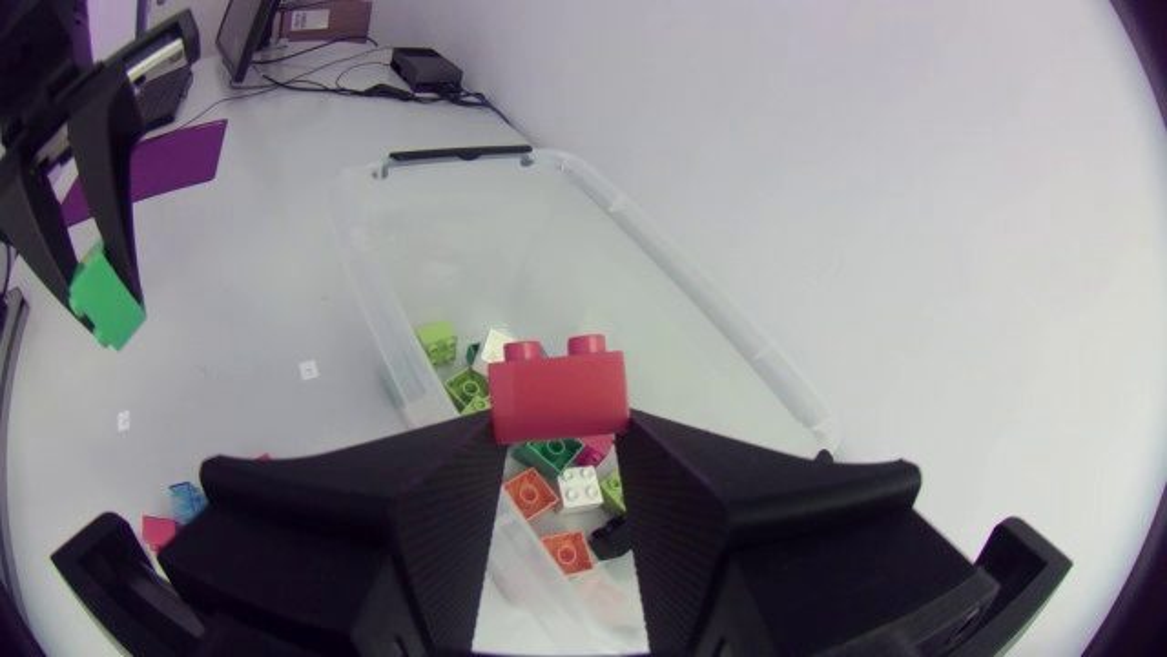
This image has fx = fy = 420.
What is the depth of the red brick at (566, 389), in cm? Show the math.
Real size ~ 3.0 cm
Endpoints: (489, 395), (625, 385)
Size in pixels = sqrt((625 - 489)**2 + (395 - 385)**2) = 136 px
Distance = focal length * real size / size in pixels = 420 * 3.0 / 136 = 9.3 cm
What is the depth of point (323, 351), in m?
0.315
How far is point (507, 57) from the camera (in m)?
0.764
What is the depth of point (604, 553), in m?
0.252
